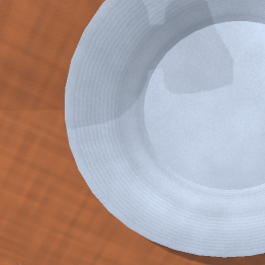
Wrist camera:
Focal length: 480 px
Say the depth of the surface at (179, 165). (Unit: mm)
231mm
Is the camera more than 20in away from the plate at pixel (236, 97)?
No
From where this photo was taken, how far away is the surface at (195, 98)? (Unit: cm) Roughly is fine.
22cm
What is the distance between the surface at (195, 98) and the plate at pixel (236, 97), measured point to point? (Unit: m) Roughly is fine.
0.02m
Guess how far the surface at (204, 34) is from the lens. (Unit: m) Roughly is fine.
0.20m
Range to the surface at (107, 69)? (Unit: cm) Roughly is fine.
20cm
